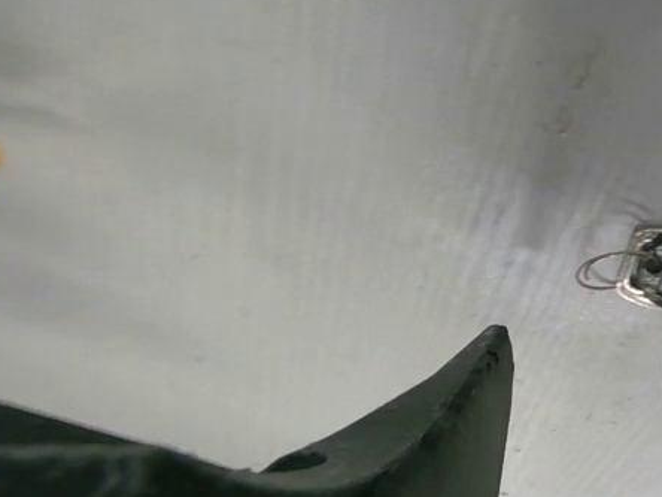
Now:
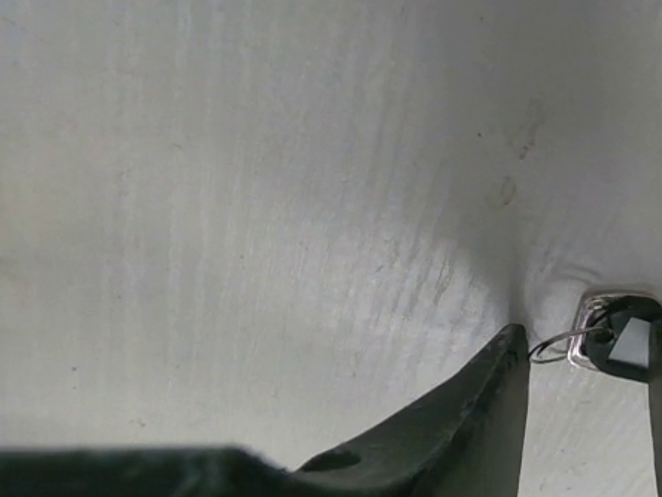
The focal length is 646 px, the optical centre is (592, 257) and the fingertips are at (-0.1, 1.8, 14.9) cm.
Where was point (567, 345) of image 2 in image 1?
[617, 276]
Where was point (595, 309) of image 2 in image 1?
[645, 242]
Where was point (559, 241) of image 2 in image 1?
[612, 173]
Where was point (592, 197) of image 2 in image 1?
[644, 131]
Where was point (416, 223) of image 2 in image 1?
[479, 146]
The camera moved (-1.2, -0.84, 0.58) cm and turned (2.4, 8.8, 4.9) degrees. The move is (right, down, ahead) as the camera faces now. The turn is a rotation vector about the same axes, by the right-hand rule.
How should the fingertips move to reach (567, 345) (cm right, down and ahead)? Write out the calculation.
Match in image 1: (617, 276)
Lens distortion: small
Corrected for the turn = (617, 276) rotated by (-2.4, -8.8, -4.9) degrees = (520, 305)
Parallax in x = 520 - 567 = -47 px
Pixels from centre = 520 - 592 = -72 px
Depth = (focal length × move right - pixels from centre × move ahead) / parallax = (646 × (-1.2) - (-72) × 0.58) / (-47) = (-775.2 - (-41.76)) / (-47) = -733.44 / (-47) = 15.6 cm
Right of the camera = (x - centre x) × depth / focal length = (567 - 592) × 15.6 / 646 = -0.6 cm
Down from the camera = (y - centre y) × depth / focal length = (345 - 257) × 15.6 / 646 = 2.1 cm
Offset = (right, down, depth) - fingertips = (-0.6, 2.1, 15.6) - (-0.1, 1.8, 14.9) = (-0.5, 0.3, 0.7) cm
Between the fingers? yes
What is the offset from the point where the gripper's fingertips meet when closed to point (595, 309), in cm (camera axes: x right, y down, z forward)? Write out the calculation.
Match in image 1: (645, 242)
Lens distortion: small
Corrected for the turn = (645, 242) rotated by (-2.4, -8.8, -4.9) degrees = (545, 269)
Parallax in x = 545 - 595 = -50 px
Pixels from centre = 545 - 592 = -47 px
Depth = (focal length × move right - pixels from centre × move ahead) / parallax = (646 × (-1.2) - (-47) × 0.58) / (-50) = (-775.2 - (-27.26)) / (-50) = -747.94 / (-50) = 15.0 cm
Right of the camera = (x - centre x) × depth / focal length = (595 - 592) × 15.0 / 646 = 0.1 cm
Down from the camera = (y - centre y) × depth / focal length = (309 - 257) × 15.0 / 646 = 1.2 cm
Offset = (right, down, depth) - fingertips = (0.1, 1.2, 15.0) - (-0.1, 1.8, 14.9) = (0.2, -0.6, 0.1) cm
Between the fingers? yes
